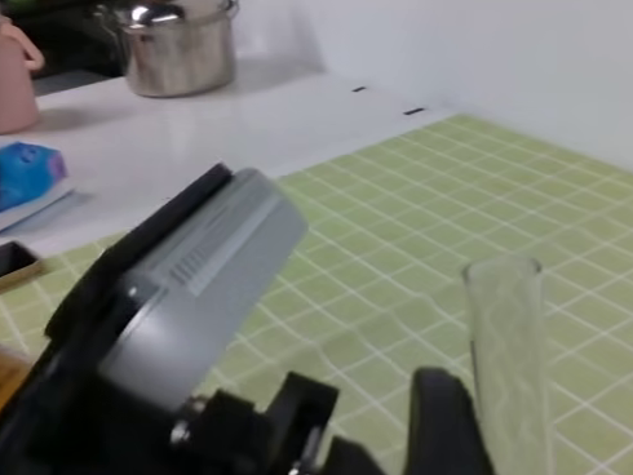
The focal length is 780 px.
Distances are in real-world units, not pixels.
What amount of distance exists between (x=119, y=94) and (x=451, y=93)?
58.9 centimetres

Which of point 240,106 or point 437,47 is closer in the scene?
point 437,47

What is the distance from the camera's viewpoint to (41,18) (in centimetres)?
172.9

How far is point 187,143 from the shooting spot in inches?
44.67

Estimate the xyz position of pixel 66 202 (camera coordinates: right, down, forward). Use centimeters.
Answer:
(-31.4, -4.5, 98.4)

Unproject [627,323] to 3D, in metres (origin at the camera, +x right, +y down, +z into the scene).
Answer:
(0.254, 0.071, 0.653)

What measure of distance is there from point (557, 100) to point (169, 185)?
49.2 cm

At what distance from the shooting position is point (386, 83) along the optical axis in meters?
1.255

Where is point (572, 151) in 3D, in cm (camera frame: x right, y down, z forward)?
(30.9, -10.3, 96.5)

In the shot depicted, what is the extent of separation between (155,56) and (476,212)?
69.4 cm

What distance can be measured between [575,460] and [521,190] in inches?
16.50

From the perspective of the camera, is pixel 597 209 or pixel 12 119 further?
pixel 12 119

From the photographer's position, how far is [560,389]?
23.13 inches

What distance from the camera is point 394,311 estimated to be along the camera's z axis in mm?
695

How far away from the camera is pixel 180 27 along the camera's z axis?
4.242 feet

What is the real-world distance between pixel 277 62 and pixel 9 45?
1.554 ft

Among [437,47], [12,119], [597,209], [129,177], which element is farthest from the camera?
[12,119]

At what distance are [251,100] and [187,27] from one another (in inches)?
6.24

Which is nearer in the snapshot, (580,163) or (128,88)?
(580,163)

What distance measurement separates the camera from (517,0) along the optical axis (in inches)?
38.38

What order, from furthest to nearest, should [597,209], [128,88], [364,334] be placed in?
[128,88]
[597,209]
[364,334]

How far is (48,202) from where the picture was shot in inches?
38.36

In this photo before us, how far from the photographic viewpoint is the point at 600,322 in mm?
658
